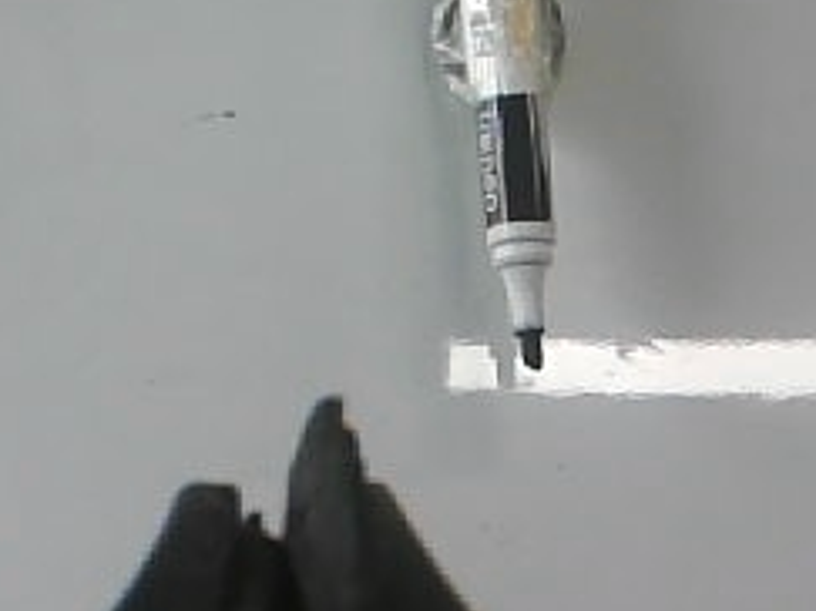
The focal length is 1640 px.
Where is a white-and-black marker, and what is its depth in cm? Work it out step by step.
Pixel: (502, 31)
Opposite edges: (441, 63), (559, 63)
Span in the image = 559 - 441 = 118 px
Physical span: about 2.6 cm
Distance from the camera = focal length * physical span / span in the image = 1640 * 2.6 / 118 = 36.1 cm
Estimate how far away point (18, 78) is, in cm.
37.8
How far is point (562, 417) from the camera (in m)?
0.364
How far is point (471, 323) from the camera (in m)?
0.368
